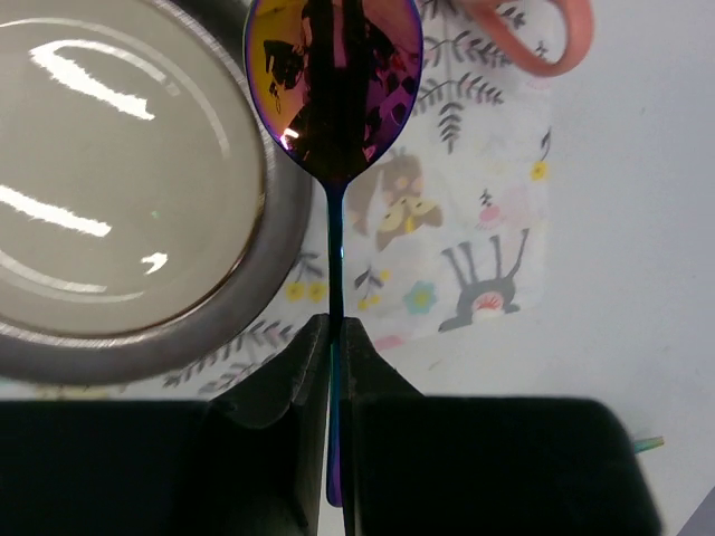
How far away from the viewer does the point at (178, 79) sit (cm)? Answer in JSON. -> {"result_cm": 22}
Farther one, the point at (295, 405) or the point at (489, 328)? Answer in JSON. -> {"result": "point at (489, 328)"}
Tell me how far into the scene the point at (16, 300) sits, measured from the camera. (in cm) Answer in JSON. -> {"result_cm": 23}
